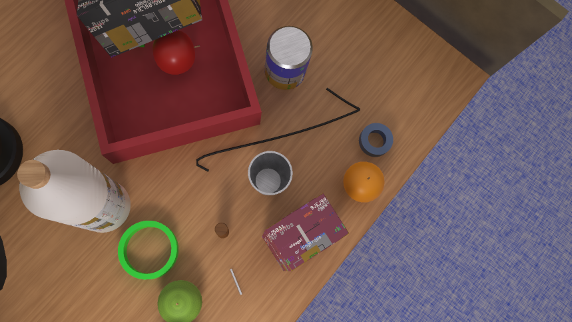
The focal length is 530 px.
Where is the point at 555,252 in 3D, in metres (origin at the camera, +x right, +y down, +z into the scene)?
(0.805, 0.273, 1.607)

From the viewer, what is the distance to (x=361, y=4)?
1001mm

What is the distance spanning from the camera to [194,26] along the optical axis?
37.92 inches

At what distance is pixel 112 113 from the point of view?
3.019ft

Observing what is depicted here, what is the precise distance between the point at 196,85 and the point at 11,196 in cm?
35.8

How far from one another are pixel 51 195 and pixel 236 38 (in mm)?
409

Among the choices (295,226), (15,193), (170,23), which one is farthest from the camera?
(15,193)

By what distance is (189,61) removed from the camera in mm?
896

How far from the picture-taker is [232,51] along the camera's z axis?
0.919 metres

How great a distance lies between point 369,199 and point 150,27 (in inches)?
17.47

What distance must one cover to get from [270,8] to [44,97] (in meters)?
0.429

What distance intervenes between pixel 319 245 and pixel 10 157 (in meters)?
0.519

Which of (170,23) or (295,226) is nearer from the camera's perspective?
(295,226)

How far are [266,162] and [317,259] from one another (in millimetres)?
184

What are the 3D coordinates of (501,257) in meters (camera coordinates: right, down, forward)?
(0.640, 0.286, 1.592)

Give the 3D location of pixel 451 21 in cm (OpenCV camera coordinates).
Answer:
(31.3, -26.4, 101.4)

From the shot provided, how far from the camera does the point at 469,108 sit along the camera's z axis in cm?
167.8

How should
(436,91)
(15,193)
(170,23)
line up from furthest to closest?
(436,91)
(15,193)
(170,23)

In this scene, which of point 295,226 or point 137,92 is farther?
point 137,92

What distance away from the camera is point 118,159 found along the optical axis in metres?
0.889

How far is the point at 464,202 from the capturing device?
161.7 centimetres

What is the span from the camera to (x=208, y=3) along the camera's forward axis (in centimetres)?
97.4
